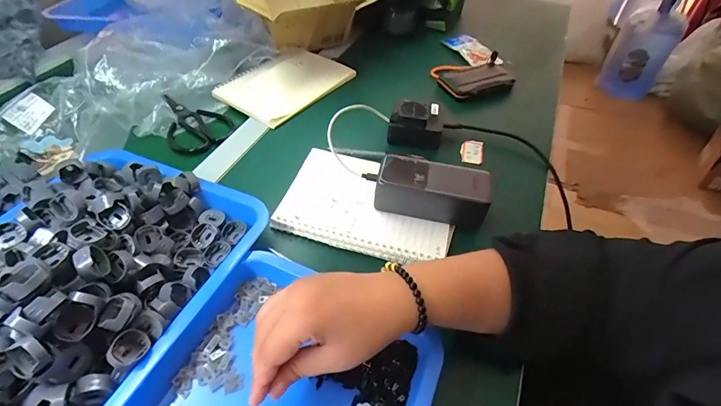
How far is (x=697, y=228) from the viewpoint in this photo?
1348 mm

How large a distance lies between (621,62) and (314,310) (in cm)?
201.8

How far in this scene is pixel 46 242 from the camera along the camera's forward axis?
1.100ft

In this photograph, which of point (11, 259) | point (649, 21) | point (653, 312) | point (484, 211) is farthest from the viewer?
point (649, 21)

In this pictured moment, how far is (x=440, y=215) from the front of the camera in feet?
1.482

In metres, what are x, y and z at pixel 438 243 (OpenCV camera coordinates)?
(0.088, 0.046, 0.436)

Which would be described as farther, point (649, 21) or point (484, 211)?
point (649, 21)

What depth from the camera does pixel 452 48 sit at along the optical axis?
0.755 m

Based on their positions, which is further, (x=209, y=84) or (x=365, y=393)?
(x=209, y=84)

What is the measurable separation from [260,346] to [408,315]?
0.112 meters

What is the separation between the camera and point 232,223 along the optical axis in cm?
43.6

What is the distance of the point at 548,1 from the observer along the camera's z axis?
913 mm

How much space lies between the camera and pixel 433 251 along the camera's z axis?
42.9cm

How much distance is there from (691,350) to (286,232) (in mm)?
362

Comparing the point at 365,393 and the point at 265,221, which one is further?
the point at 265,221

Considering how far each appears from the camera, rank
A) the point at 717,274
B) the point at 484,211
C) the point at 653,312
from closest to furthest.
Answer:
the point at 717,274 < the point at 653,312 < the point at 484,211

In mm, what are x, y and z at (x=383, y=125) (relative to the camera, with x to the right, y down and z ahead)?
(33, -108, 542)

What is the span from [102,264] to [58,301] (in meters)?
0.053

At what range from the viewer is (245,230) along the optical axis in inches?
17.24

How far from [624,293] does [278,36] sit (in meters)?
0.600

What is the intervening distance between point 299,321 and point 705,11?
2.372 meters

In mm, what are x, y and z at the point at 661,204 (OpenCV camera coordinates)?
(1059, 4, 1364)

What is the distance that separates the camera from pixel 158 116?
0.564m
